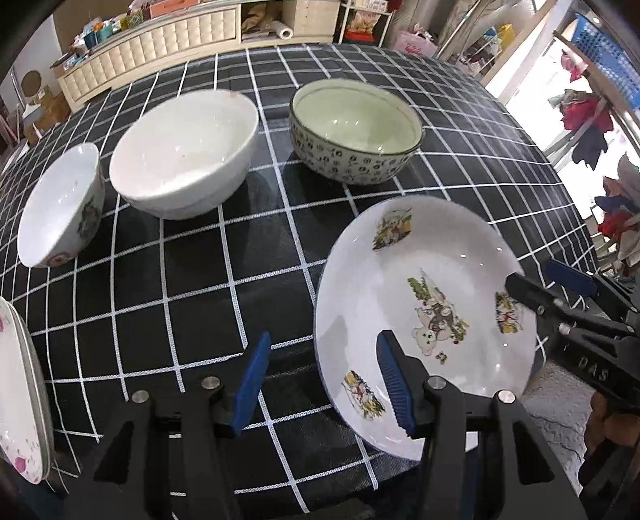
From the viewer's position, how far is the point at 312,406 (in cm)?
12.9

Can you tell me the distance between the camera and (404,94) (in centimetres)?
27.1

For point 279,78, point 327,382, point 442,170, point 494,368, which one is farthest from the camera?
point 279,78

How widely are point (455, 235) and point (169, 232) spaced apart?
21.1 centimetres

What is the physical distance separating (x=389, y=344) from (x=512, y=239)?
0.679ft

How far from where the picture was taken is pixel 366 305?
0.148 metres

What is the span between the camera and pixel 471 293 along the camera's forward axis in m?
0.163

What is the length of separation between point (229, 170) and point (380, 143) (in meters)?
0.134

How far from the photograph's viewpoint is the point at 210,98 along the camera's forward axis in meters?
0.149

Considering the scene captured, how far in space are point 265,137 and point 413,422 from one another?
0.229 metres

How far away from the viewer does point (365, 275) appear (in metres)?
0.153

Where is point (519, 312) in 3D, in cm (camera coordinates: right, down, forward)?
(15.2, 3.8, 14.1)

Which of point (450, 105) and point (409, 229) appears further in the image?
point (450, 105)

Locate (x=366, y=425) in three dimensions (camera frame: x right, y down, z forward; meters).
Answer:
(0.024, 0.085, 0.106)

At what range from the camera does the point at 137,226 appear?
0.512 feet

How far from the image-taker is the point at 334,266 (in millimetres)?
133

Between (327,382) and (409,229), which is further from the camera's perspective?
(409,229)

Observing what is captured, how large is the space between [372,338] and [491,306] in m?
0.103

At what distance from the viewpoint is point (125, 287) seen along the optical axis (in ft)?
0.453

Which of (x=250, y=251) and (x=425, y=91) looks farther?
(x=425, y=91)

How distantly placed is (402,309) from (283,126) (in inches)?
7.49

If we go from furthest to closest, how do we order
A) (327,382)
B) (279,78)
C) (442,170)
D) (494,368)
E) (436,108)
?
(436,108) → (279,78) → (442,170) → (494,368) → (327,382)

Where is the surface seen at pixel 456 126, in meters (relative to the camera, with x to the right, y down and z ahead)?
(0.180, -0.179, 0.261)
